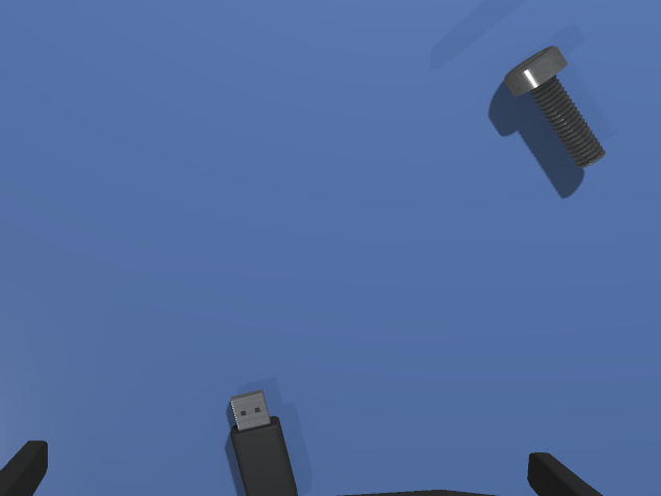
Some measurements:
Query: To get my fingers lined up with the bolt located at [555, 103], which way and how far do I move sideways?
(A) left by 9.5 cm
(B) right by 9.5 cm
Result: (B)
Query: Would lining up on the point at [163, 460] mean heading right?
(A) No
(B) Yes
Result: (A)
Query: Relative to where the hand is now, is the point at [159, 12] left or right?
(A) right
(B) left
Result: (B)
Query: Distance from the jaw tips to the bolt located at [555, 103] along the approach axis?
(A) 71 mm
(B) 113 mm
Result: (B)
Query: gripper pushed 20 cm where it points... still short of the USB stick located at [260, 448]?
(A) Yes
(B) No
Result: (B)
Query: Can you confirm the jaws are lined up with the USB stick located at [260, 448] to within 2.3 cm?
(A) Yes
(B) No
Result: (B)
